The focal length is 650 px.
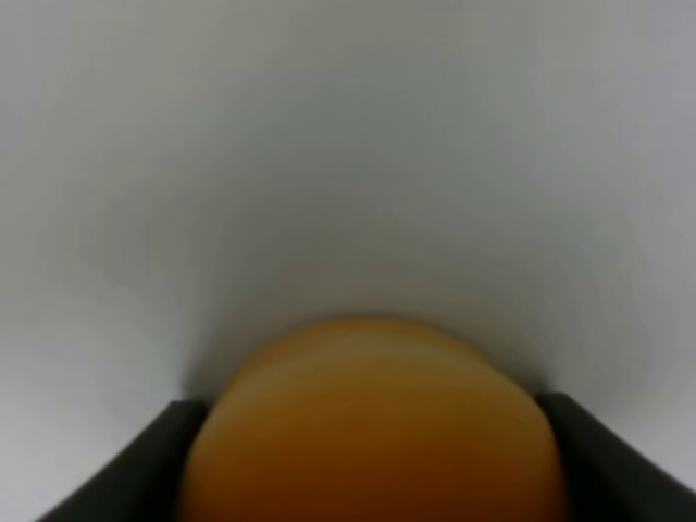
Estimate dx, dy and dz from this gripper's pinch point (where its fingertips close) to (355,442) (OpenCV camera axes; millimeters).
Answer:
(-4, -7, -32)

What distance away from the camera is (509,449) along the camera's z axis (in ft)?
0.30

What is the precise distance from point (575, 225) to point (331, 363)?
49 millimetres

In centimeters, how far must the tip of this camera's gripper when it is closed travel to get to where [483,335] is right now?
2.7

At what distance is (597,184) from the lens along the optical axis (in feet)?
0.36

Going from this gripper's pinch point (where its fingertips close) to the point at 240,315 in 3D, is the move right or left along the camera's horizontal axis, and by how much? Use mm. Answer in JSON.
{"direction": "left", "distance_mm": 24}

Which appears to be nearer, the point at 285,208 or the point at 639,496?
the point at 639,496

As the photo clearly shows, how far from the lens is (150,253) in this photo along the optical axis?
0.11 m

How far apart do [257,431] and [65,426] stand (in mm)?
55

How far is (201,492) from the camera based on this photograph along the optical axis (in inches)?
3.65

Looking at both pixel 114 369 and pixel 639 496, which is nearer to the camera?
pixel 639 496

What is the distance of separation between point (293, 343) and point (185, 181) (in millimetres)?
32

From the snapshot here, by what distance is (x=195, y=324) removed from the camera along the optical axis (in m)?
0.12

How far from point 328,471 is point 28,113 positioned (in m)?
0.07

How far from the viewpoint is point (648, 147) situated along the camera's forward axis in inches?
4.21

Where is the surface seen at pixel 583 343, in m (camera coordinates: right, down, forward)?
(0.043, 0.014, 0.121)

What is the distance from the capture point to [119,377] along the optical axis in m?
0.12

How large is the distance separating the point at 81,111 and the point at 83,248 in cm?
2.3

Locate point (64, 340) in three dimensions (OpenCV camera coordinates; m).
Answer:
(-0.051, 0.014, 0.120)

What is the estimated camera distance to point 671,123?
4.16 inches

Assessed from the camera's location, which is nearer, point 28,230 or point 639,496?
point 639,496

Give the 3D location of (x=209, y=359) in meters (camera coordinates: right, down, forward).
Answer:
(-0.025, 0.017, 0.121)

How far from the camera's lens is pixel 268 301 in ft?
0.38

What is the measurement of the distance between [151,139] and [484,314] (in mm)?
65
